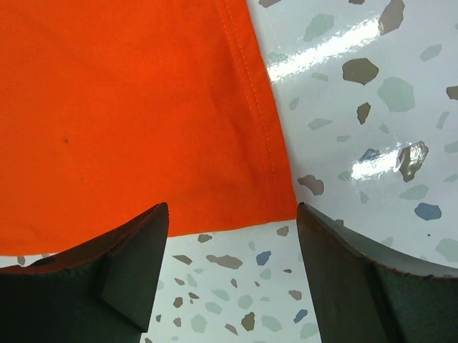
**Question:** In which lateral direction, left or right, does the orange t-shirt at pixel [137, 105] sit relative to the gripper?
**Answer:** left

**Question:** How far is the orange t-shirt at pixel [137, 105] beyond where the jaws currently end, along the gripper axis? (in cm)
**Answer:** 10.4

